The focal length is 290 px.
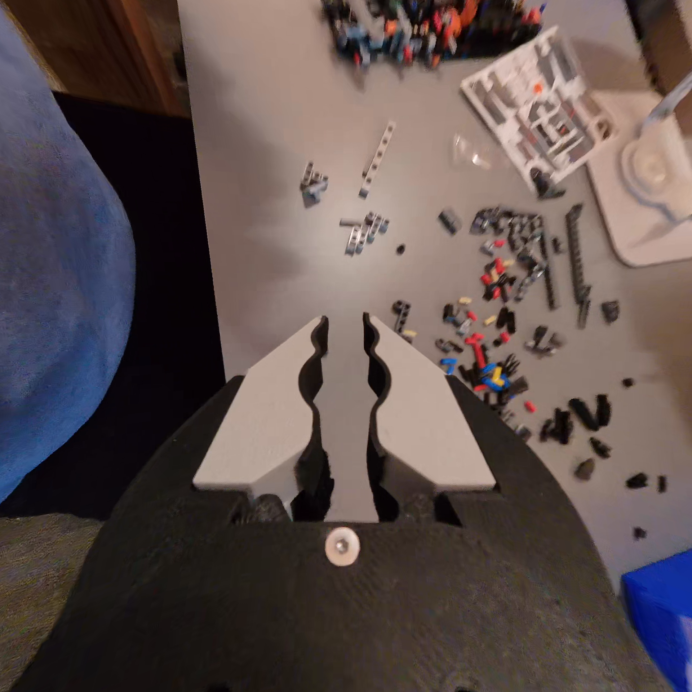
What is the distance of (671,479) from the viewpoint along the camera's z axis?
0.302 metres

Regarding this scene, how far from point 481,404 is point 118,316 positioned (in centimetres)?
29.8

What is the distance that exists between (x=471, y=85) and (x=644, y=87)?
0.905 feet

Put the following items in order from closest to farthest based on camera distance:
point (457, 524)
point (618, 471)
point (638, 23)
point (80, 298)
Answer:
point (457, 524) → point (80, 298) → point (618, 471) → point (638, 23)

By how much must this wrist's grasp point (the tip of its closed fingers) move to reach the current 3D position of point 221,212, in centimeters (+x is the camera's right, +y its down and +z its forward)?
(-10.6, -9.9, 9.5)

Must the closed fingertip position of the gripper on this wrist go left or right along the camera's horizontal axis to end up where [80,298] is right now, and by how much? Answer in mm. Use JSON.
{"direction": "left", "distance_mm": 194}

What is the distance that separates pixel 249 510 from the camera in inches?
2.44

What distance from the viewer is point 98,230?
0.235 m

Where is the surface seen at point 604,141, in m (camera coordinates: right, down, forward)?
(0.312, -0.247, 0.350)

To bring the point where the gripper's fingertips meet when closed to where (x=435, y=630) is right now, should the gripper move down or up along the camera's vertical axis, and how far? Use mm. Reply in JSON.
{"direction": "down", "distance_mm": 55}

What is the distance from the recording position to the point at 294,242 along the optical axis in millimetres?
258

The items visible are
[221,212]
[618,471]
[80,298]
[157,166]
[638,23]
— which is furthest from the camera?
[638,23]

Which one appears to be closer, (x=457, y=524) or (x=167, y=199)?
(x=457, y=524)

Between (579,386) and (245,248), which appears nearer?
(245,248)

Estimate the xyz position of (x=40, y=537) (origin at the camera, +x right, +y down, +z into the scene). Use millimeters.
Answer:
(-812, 511, 772)

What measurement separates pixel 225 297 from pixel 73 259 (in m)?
0.102

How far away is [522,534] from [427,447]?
0.024 m

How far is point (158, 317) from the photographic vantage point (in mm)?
288

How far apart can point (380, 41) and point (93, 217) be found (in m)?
0.315

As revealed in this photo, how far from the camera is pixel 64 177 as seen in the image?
205 mm

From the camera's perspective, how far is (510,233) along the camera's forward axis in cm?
30.2

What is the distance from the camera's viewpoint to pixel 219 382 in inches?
12.08

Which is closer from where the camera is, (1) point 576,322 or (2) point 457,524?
(2) point 457,524

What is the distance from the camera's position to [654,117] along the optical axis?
1.173 feet

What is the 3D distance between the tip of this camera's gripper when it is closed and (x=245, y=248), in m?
0.145

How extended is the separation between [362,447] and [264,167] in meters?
0.261

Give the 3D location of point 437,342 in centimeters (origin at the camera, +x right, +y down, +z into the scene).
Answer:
(8.4, -0.3, 26.7)
